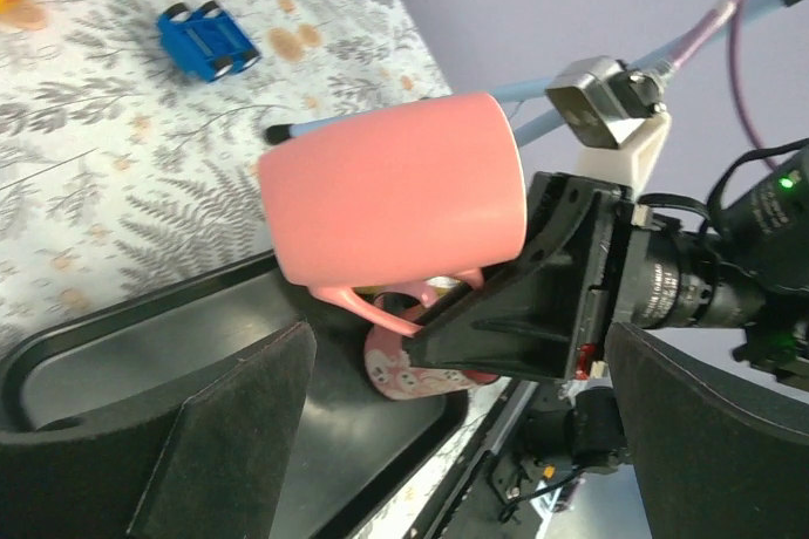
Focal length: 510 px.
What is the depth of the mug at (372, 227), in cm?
20.4
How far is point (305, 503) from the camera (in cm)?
40.8
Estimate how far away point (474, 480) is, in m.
0.542
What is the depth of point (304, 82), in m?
0.539
